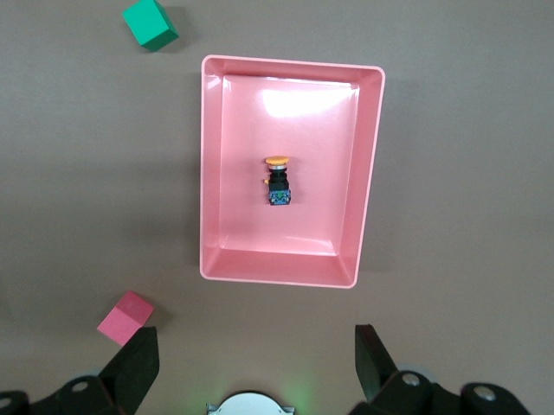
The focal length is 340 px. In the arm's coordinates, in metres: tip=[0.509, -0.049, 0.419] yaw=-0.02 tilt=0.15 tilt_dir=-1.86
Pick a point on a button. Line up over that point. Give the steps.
Button: pixel (277, 180)
Where the gripper would land: (279, 184)
Gap right in the image ≈ -0.002 m
Gap up in the image ≈ 0.006 m
Image right, in the arm's axes = (cos(yaw), sin(yaw)) = (cos(-0.02), sin(-0.02)) = (1.000, -0.020)
Image up, in the arm's axes = (-sin(yaw), cos(yaw)) = (0.020, 1.000)
Move = gap right × image right + gap up × image up = -0.002 × (1.000, -0.020) + 0.006 × (0.020, 1.000) = (-0.002, 0.006) m
Goal = tip + move = (0.509, -0.049) + (-0.002, 0.006) = (0.507, -0.043) m
Distance to move = √((-0.002)² + 0.006²) = 0.006 m
Lined up already (within 0.02 m)? 0.006 < 0.02, so yes
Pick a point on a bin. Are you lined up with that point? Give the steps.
Bin: pixel (369, 173)
Where the gripper would land: (279, 184)
Gap right in the image ≈ 0.129 m
Gap up in the image ≈ 0.027 m
Image right, in the arm's axes = (cos(yaw), sin(yaw)) = (cos(-0.02), sin(-0.02)) = (1.000, -0.020)
Image up, in the arm's axes = (-sin(yaw), cos(yaw)) = (0.020, 1.000)
Move = gap right × image right + gap up × image up = 0.129 × (1.000, -0.020) + 0.027 × (0.020, 1.000) = (0.130, 0.024) m
Goal = tip + move = (0.509, -0.049) + (0.130, 0.024) = (0.639, -0.025) m
Distance to move = √(0.130² + 0.024²) = 0.132 m
Lined up (within 0.02 m)? 0.132 ≥ 0.02, so no
